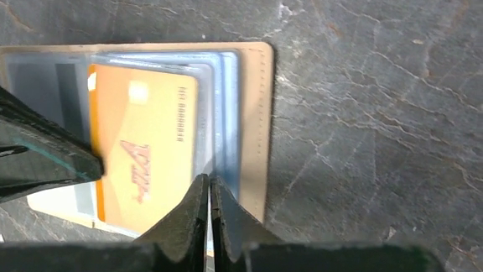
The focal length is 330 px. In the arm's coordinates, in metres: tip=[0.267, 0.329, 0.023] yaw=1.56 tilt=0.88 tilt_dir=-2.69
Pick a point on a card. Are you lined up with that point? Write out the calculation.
Card: at (142, 109)
Where the gripper would land if lowered straight down: (220, 177)
Gap right in the picture ≈ -0.029 m
Gap up in the picture ≈ 0.034 m
Picture right, in the arm's axes = (cos(yaw), sin(yaw)) = (cos(1.56), sin(1.56)) = (0.011, 1.000)
Picture up, in the arm's axes = (-sin(yaw), cos(yaw)) = (-1.000, 0.011)
Move = gap right · picture right + gap up · picture up = -0.029 · (0.011, 1.000) + 0.034 · (-1.000, 0.011) = (-0.034, -0.029) m
Target = tip + move = (0.267, 0.329) + (-0.034, -0.029) = (0.233, 0.300) m
Distance to move = √((-0.034)² + (-0.029)²) = 0.045 m
Lined up (within 0.02 m)? 0.045 ≥ 0.02, so no
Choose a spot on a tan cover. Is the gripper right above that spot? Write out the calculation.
Tan cover: at (257, 54)
Where the gripper would land if lowered straight down: (220, 177)
Gap right in the picture ≈ 0.020 m
Gap up in the picture ≈ 0.056 m
Picture right, in the arm's axes = (cos(yaw), sin(yaw)) = (cos(1.56), sin(1.56)) = (0.011, 1.000)
Picture up, in the arm's axes = (-sin(yaw), cos(yaw)) = (-1.000, 0.011)
Move = gap right · picture right + gap up · picture up = 0.020 · (0.011, 1.000) + 0.056 · (-1.000, 0.011) = (-0.056, 0.021) m
Target = tip + move = (0.267, 0.329) + (-0.056, 0.021) = (0.211, 0.350) m
Distance to move = √((-0.056)² + 0.021²) = 0.060 m
Lined up (within 0.02 m)? 0.060 ≥ 0.02, so no
